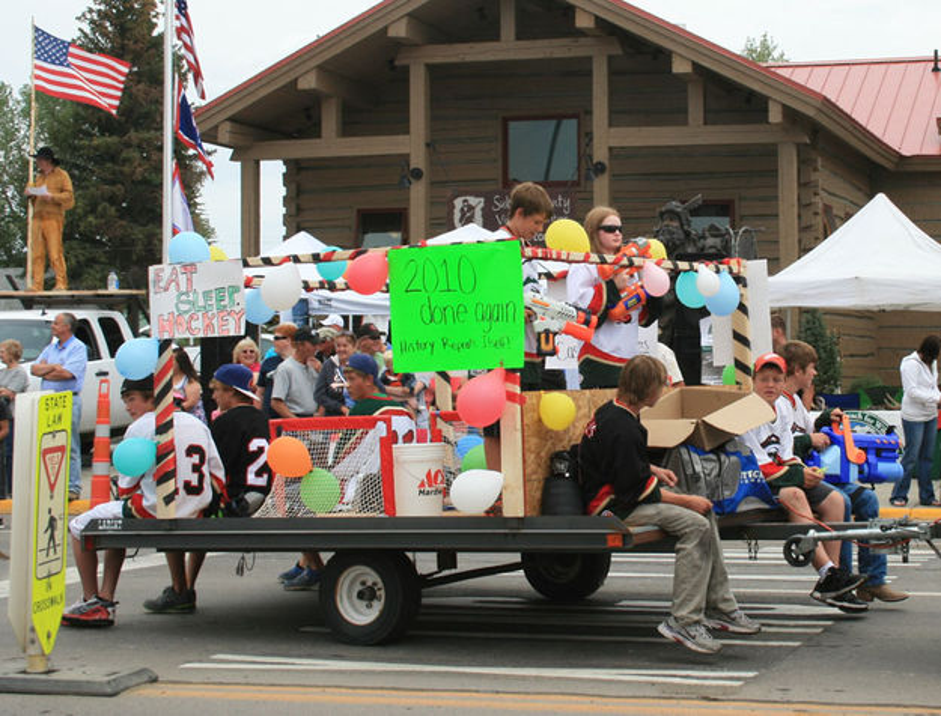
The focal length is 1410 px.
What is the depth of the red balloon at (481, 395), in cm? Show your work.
Opposite edges: (481, 374), (481, 428)
True span ≈ 28.4 cm
Span in pixels = 428 - 374 = 54 px
Depth = focal length · true span / span in pixels = 1410 · 28.4 / 54 = 741.6 cm
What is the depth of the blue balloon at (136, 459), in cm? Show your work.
Opposite edges: (111, 457), (156, 457)
True span ≈ 26.6 cm
Span in pixels = 156 - 111 = 45 px
Depth = focal length · true span / span in pixels = 1410 · 26.6 / 45 = 833.5 cm
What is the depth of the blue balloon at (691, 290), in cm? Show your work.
Opposite edges: (689, 271), (689, 308)
True span ≈ 24.4 cm
Span in pixels = 308 - 271 = 37 px
Depth = focal length · true span / span in pixels = 1410 · 24.4 / 37 = 929.8 cm
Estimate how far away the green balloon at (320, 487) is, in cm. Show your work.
Opposite edges: (319, 467), (319, 514)
True span ≈ 26.7 cm
Span in pixels = 514 - 467 = 47 px
Depth = focal length · true span / span in pixels = 1410 · 26.7 / 47 = 801.0 cm
